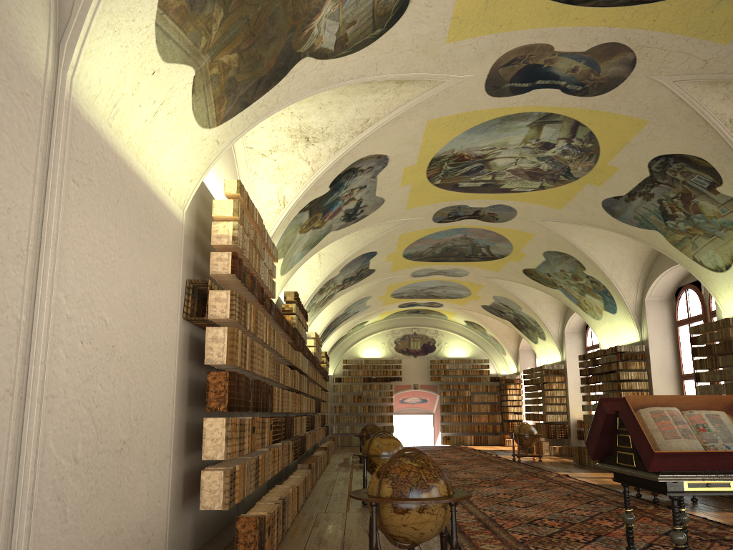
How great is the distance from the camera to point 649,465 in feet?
20.1

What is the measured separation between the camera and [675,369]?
19552 mm

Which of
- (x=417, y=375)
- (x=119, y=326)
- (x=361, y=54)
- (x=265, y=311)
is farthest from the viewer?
(x=417, y=375)

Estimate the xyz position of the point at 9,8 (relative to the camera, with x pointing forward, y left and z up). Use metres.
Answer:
(3.96, 2.23, 1.74)

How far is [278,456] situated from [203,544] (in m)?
3.32

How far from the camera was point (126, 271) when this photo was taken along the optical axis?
18.7 feet

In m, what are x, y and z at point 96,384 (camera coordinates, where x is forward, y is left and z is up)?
(5.06, 2.15, -0.77)

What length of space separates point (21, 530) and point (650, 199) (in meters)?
14.4

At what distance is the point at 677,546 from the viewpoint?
20.2 ft

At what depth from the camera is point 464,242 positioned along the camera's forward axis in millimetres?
21609

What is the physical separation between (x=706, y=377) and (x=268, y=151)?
1120 centimetres

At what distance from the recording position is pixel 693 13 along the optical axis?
29.7 feet

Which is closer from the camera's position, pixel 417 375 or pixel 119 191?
pixel 119 191

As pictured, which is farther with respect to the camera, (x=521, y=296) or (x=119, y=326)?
(x=521, y=296)

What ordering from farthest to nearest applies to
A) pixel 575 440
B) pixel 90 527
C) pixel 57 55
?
pixel 575 440 > pixel 90 527 > pixel 57 55

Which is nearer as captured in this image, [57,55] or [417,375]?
[57,55]

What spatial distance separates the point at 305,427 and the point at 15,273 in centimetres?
1515

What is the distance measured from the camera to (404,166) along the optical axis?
45.6 ft

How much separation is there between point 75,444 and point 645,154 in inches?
483

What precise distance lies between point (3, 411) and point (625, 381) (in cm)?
2011

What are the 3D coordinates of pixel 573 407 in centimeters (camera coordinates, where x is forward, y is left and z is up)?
(2705, -880, -512)

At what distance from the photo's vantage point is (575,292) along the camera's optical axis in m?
22.7

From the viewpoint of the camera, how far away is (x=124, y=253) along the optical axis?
5.66 m
